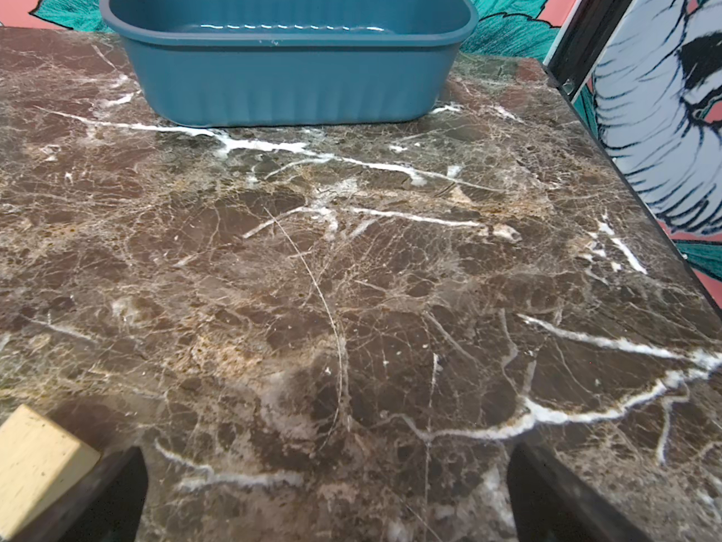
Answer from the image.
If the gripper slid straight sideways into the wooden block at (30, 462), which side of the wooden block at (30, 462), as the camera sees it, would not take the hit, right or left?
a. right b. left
b
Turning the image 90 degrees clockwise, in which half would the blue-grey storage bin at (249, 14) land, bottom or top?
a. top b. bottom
a
